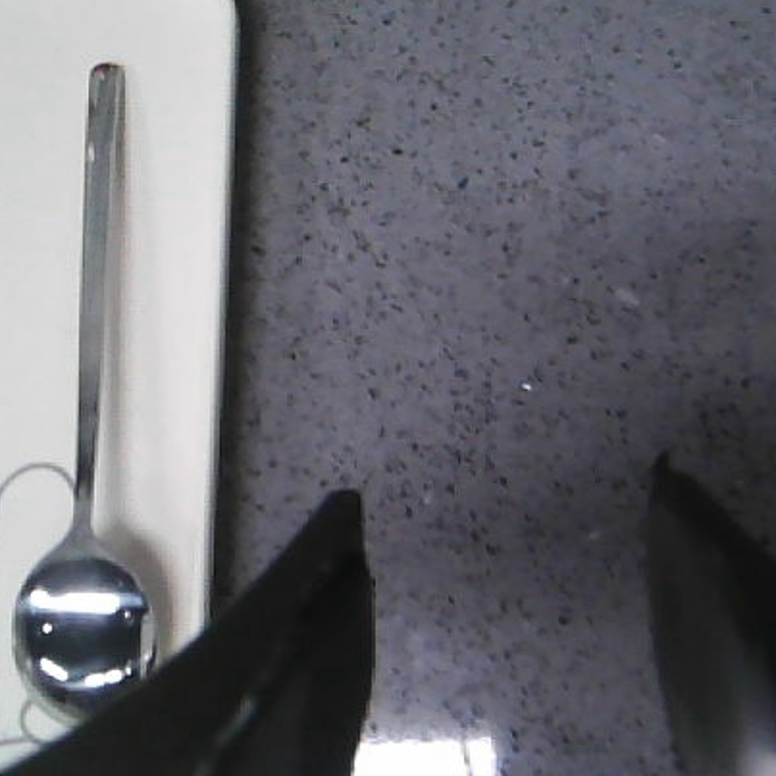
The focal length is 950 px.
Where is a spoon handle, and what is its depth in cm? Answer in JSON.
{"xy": [104, 112], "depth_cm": 28.1}
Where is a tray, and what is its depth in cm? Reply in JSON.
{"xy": [27, 4], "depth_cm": 29.2}
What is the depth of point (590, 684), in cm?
23.9
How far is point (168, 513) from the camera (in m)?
0.252
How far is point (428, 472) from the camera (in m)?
0.254
